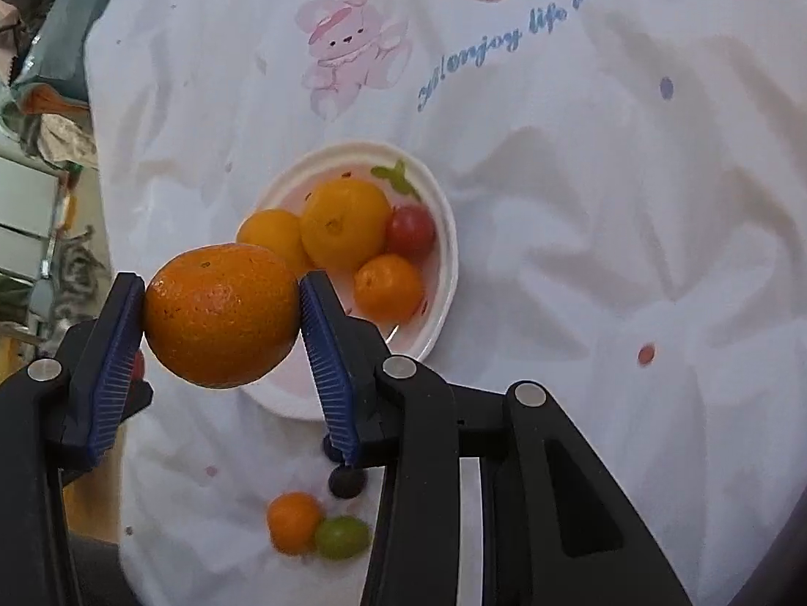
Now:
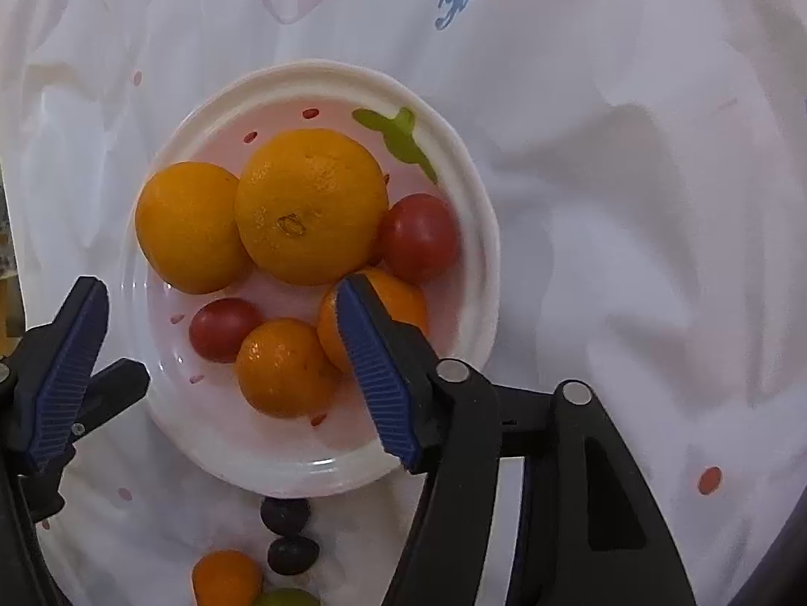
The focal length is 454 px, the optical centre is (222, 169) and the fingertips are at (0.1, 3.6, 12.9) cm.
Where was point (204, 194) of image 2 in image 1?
[276, 227]
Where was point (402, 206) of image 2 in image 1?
[397, 212]
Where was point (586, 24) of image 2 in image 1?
[500, 88]
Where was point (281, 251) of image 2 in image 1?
[327, 246]
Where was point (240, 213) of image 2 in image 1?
[302, 230]
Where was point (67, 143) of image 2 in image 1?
[174, 219]
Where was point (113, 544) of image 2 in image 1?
[194, 518]
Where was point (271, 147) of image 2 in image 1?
[320, 193]
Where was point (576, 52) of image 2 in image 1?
[494, 106]
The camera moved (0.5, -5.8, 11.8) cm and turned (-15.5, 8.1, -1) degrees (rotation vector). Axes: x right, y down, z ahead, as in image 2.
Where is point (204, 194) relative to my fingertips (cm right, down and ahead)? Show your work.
Match in image 1: (276, 227)
Lens distortion: small
Without the rotation = (276, 227) rotated by (15.5, -8.1, 1) degrees = (211, 104)
Disparity in y = 104 - 194 = -90 px
Pixels from centre = 104 - 169 = -65 px
Depth = (focal length * move down - pixels from centre * move ahead) / disparity = (454 * (-5.8) - (-65) * 11.8) / (-90) = (-2633.2 - (-767)) / (-90) = -1866.2 / (-90) = 20.7 cm
Right of the camera = (x - centre x) * depth / focal length = (204 - 222) * 20.7 / 454 = -0.8 cm
Down from the camera = (y - centre y) * depth / focal length = (194 - 169) * 20.7 / 454 = 1.1 cm
From the fingertips = (right, down, depth) - fingertips = (-0.8, 1.1, 20.7) - (0.1, 3.6, 12.9) = (-0.9, -2.5, 7.8) cm
Between the fingers? no
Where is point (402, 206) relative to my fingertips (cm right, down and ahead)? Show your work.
Match in image 1: (397, 212)
Lens distortion: small
Without the rotation = (397, 212) rotated by (15.5, -8.1, 1) degrees = (328, 91)
Disparity in y = 91 - 206 = -115 px
Pixels from centre = 91 - 169 = -78 px
Depth = (focal length * move down - pixels from centre * move ahead) / disparity = (454 * (-5.8) - (-78) * 11.8) / (-115) = (-2633.2 - (-920.4)) / (-115) = -1712.8 / (-115) = 14.9 cm
Right of the camera ~ 6.3 cm
Down from the camera ~ 1.3 cm
From the fingertips = (right, down, depth) - fingertips = (6.3, 1.3, 14.9) - (0.1, 3.6, 12.9) = (6.2, -2.3, 2.0) cm
Between the fingers? no
